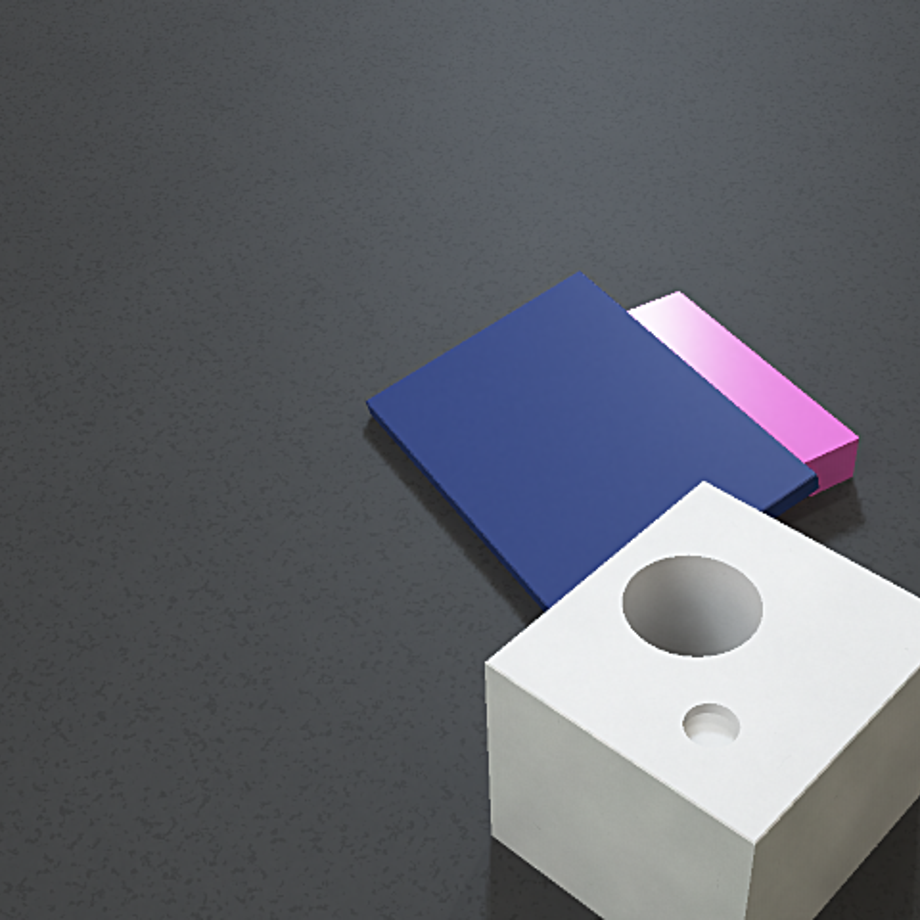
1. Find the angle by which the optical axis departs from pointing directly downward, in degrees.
49
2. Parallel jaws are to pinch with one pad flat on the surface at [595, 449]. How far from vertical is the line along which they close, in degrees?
14
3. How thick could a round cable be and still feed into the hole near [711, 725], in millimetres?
15
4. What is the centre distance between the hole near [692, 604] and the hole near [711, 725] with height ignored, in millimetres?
42
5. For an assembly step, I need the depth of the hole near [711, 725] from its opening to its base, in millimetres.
4
